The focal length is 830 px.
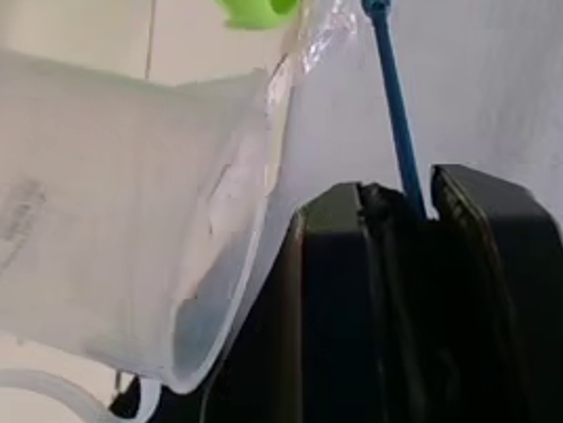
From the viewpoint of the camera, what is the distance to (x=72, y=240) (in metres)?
0.24

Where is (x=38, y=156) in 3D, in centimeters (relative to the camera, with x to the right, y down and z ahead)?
(-7.1, -1.6, 24.6)

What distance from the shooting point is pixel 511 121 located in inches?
32.43

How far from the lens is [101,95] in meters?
0.25

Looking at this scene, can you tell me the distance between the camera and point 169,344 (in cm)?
23.3

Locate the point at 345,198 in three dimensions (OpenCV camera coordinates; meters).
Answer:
(0.007, -0.001, 0.085)

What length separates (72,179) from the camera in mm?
242

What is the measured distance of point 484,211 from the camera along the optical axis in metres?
0.07

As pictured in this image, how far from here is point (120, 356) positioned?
0.806ft

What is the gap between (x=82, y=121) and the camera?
0.24 metres

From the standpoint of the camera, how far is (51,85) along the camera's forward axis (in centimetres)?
24.9

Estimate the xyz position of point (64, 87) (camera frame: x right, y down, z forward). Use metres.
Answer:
(-0.065, -0.037, 0.248)
